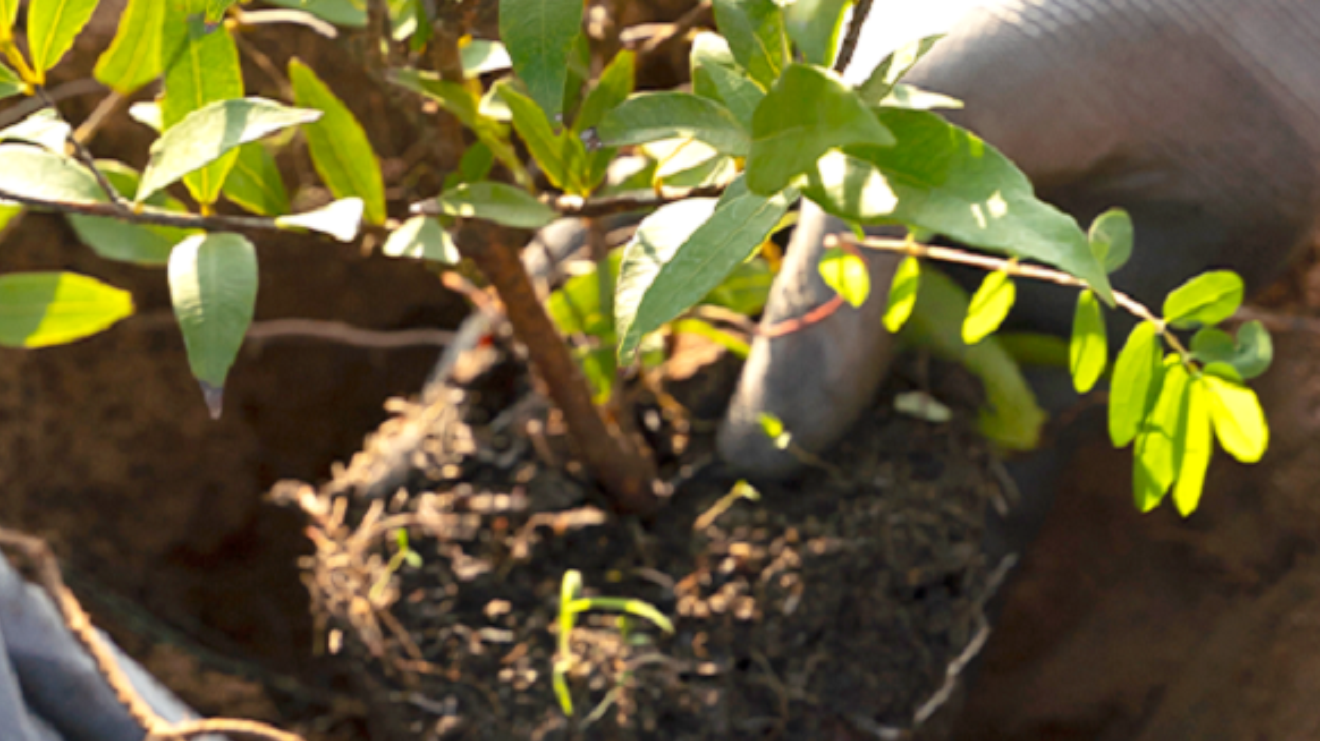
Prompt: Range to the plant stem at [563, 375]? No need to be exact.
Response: Approximately 40 centimeters.

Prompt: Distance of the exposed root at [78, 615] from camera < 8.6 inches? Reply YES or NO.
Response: NO

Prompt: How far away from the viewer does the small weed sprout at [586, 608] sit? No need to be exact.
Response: It's about 43 centimeters away.

